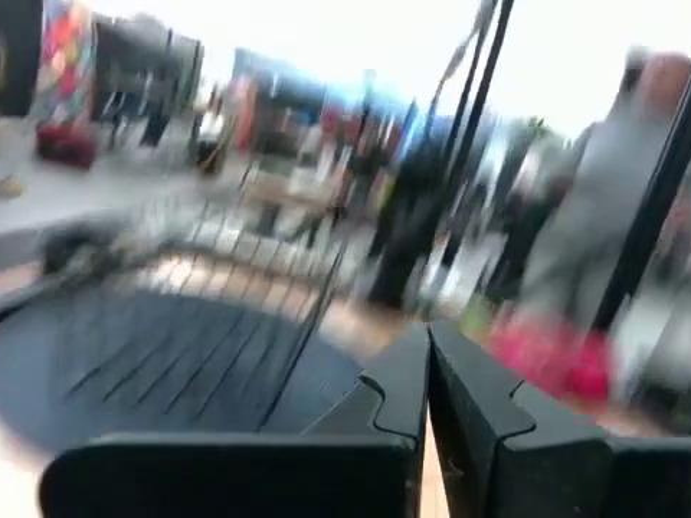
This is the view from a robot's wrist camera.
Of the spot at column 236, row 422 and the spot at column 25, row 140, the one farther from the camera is the spot at column 25, row 140.
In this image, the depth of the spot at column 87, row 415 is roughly 38.2 cm.
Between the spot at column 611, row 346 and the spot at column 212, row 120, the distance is 522.6 cm.
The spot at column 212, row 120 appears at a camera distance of 529.0 cm.
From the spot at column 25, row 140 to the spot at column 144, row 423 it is 541.5 cm.
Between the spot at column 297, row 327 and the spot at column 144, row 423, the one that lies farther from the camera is the spot at column 297, row 327.
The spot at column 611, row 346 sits 70.5 cm from the camera.
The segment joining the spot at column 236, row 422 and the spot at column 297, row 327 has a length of 22.2 cm.
